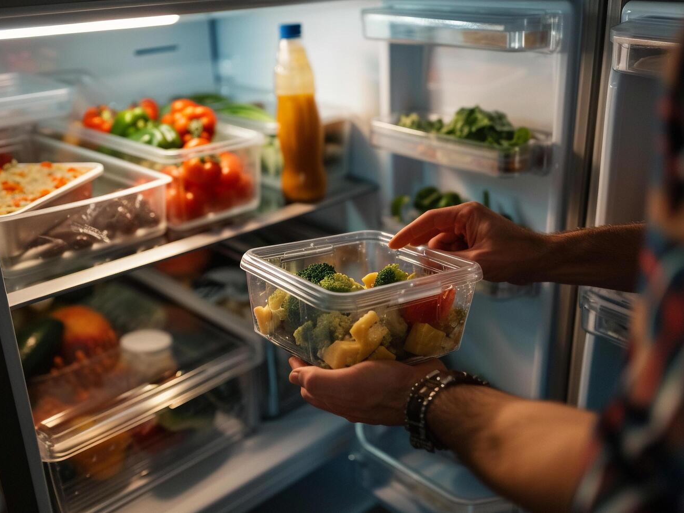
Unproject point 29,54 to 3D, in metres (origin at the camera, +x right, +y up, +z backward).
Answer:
(-0.71, 0.46, -1.49)

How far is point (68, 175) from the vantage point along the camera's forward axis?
1.20 metres

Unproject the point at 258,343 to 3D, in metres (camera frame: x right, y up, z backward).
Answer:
(-0.18, -0.18, -1.40)

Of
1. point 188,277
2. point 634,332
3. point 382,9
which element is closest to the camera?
point 634,332

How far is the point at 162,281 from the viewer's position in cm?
162

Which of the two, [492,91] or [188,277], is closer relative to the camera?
[492,91]

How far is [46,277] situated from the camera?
1081mm

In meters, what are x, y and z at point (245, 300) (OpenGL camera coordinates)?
(-0.23, -0.11, -1.57)

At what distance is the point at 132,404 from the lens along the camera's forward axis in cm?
124

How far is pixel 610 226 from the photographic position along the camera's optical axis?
1033 mm

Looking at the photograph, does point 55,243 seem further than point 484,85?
No

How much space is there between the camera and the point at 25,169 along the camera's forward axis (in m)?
1.25

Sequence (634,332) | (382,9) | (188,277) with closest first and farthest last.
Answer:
1. (634,332)
2. (382,9)
3. (188,277)

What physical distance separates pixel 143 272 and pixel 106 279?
23.9 inches

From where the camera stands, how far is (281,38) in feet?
4.35

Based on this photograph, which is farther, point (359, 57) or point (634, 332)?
point (359, 57)

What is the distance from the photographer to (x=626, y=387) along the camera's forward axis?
447 mm

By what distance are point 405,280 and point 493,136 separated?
1.64ft

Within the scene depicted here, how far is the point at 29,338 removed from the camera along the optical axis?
1.28m

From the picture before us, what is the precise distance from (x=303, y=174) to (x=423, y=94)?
33 cm

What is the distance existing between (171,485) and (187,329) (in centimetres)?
35

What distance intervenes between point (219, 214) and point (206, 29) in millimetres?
720

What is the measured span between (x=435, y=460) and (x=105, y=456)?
0.69 m
